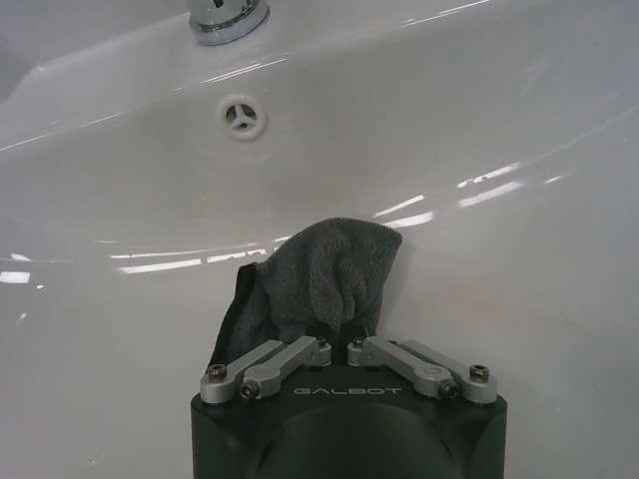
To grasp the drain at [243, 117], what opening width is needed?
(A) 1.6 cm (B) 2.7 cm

B

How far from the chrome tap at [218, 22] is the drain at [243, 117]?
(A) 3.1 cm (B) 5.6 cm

B

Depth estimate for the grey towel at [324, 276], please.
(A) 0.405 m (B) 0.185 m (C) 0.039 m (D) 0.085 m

B

